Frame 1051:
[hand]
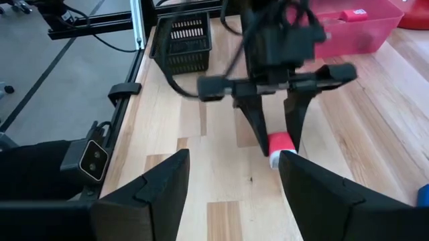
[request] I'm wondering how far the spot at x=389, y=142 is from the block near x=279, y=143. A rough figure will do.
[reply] 16cm
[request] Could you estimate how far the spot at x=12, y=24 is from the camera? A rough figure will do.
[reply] Maybe 292cm.
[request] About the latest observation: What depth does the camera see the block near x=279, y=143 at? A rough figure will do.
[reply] 24cm from the camera.
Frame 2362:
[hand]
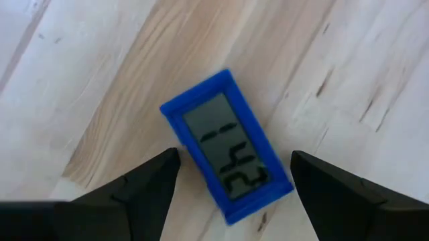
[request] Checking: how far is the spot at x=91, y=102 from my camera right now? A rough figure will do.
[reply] Depth: 10cm.
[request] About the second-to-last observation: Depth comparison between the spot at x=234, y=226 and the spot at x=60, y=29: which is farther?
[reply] Farther: the spot at x=60, y=29
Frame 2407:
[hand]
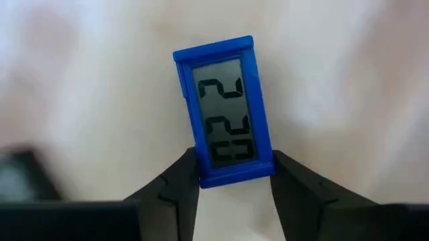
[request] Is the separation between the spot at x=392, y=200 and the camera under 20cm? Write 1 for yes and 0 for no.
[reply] 1
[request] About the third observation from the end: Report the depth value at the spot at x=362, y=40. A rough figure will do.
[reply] Roughly 38cm.
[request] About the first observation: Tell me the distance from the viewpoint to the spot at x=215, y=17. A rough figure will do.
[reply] About 57cm.
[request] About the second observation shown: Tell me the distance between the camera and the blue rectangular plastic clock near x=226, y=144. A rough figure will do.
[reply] About 10cm.
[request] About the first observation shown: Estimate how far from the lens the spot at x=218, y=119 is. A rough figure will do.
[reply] 34cm from the camera.
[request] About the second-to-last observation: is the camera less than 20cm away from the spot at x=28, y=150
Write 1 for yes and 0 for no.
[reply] 1
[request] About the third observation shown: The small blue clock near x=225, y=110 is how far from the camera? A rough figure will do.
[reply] 10cm or so.
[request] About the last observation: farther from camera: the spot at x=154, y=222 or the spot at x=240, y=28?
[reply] The spot at x=240, y=28 is more distant.
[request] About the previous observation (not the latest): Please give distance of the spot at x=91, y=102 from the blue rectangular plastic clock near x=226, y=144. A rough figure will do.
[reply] My estimate is 7cm.
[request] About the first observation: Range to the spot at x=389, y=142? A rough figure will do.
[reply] That's 28cm.
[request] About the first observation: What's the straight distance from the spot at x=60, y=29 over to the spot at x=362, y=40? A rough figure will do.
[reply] 71cm or so.
